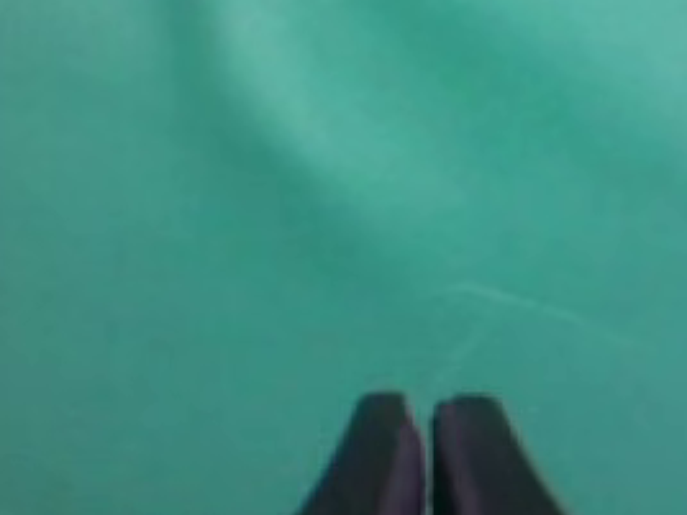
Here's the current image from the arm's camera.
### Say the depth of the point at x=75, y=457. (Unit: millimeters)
265 mm.

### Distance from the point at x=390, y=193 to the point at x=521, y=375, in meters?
0.045 m.

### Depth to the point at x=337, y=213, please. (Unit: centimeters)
25.8 cm.

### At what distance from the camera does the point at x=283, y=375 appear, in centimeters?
25.8 cm.

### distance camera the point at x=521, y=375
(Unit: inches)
9.8 in.

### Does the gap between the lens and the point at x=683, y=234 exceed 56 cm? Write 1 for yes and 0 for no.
0

